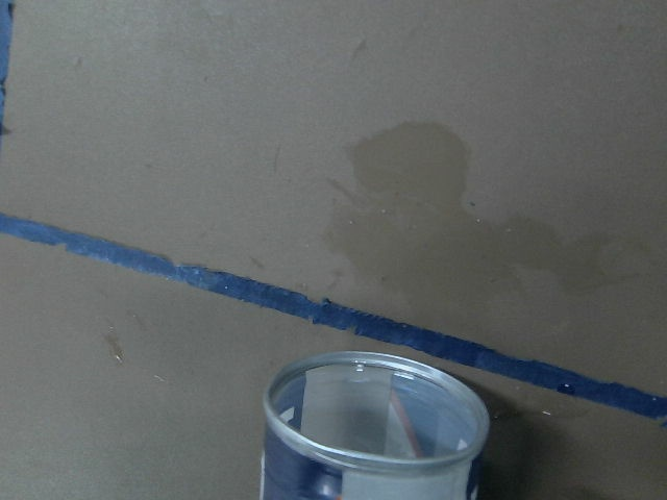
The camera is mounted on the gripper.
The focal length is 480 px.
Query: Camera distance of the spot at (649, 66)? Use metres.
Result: 0.168 metres
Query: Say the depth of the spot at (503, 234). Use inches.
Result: 7.3 inches
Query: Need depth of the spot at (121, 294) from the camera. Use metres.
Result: 0.225 metres
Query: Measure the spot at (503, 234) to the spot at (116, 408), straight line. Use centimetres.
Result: 19.5 centimetres
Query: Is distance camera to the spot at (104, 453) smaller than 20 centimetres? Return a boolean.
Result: False
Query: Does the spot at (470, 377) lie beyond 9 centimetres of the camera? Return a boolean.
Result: True
